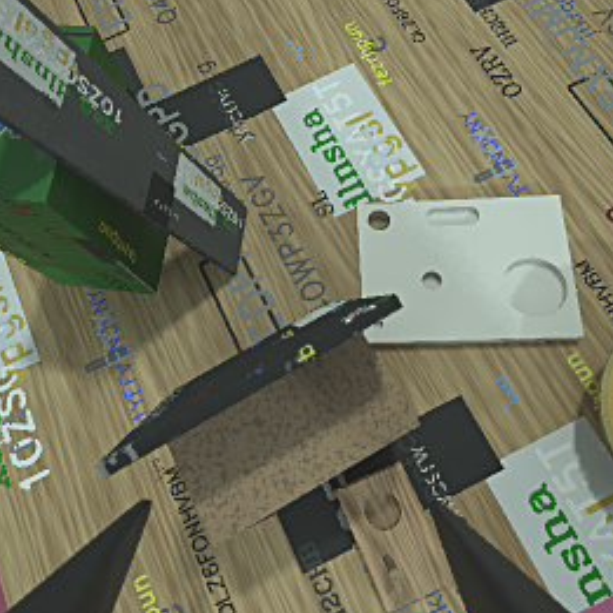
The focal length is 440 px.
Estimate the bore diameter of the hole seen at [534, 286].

3.8 cm.

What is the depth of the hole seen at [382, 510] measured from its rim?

0.6 cm.

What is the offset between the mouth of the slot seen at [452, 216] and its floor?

0.4 cm.

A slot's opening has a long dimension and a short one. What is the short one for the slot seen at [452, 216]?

1.3 cm.

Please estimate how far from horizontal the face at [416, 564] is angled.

0 degrees.

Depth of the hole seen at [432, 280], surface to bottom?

0.6 cm.

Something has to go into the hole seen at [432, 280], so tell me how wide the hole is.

1.2 cm.

